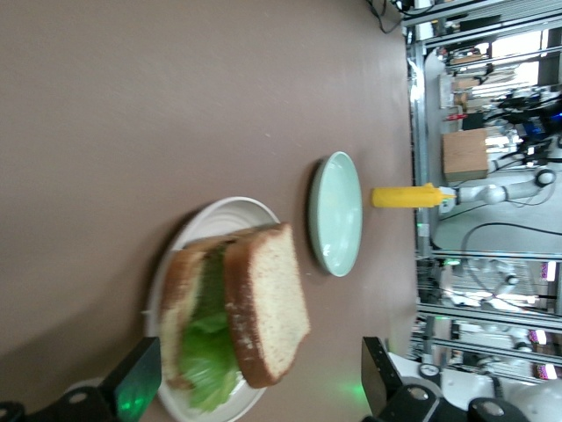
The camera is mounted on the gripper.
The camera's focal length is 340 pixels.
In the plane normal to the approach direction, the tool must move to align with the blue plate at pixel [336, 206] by 10 centimetres to the right and 4 centimetres up.
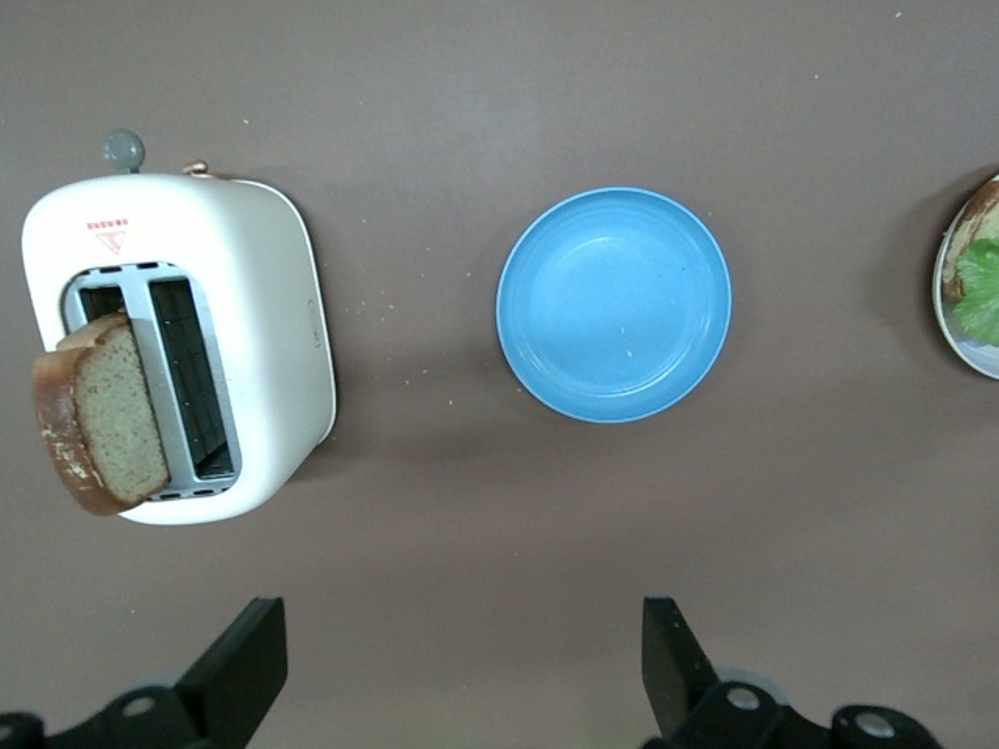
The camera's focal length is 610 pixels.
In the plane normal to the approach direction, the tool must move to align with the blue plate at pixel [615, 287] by 11 centimetres to the right and 11 centimetres up.
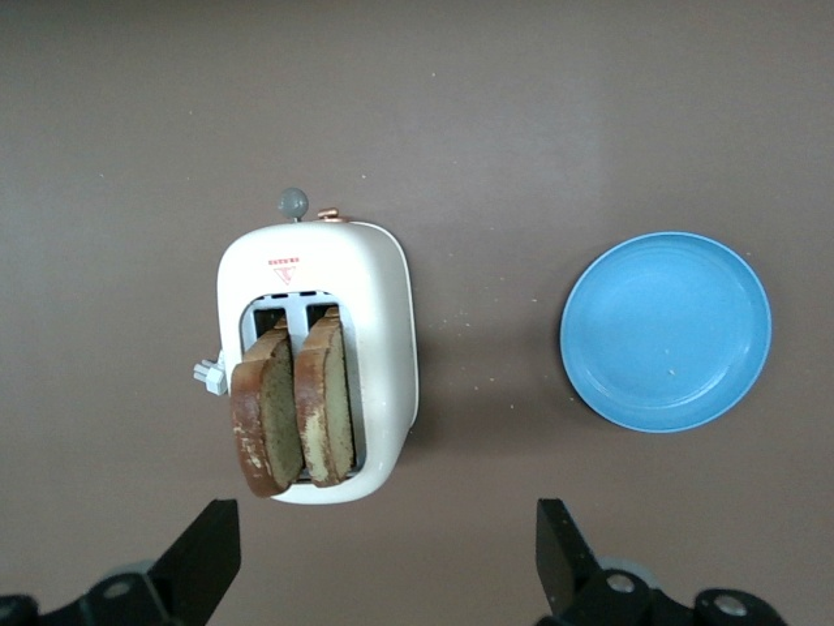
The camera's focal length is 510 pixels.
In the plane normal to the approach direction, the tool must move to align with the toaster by 8 centimetres to the left and 8 centimetres up.
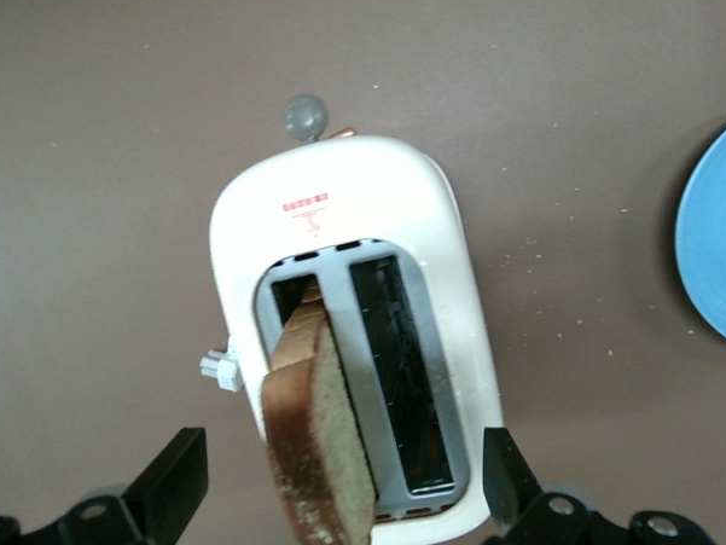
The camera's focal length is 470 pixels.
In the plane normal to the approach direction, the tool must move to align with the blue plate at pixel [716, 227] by 26 centimetres to the right and 7 centimetres up.
